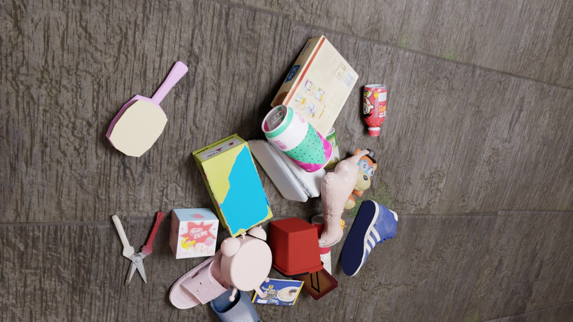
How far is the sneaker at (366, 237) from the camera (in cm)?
124.3
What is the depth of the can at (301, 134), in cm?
92.3
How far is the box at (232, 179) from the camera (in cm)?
98.4
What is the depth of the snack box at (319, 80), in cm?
99.4
